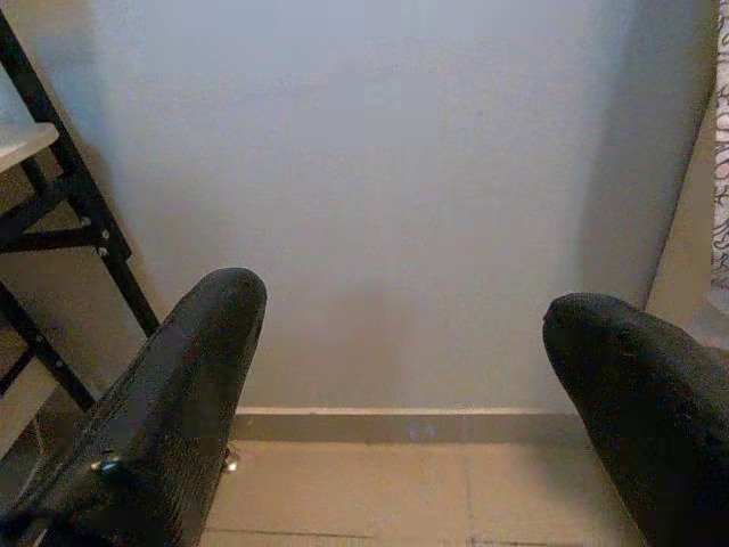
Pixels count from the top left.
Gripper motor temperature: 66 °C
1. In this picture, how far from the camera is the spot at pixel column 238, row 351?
8.4 centimeters
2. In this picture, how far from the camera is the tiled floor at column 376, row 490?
83.7 centimeters
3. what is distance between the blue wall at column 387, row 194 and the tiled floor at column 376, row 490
55.8 centimeters
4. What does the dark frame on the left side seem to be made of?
The dark frame seems to be made of metal.
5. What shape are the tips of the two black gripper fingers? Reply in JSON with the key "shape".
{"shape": "rounded"}
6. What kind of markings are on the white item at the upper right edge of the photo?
It has a pattern of dark, curly lines on a white background.
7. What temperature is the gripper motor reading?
The gripper motor is reading 66 °C.
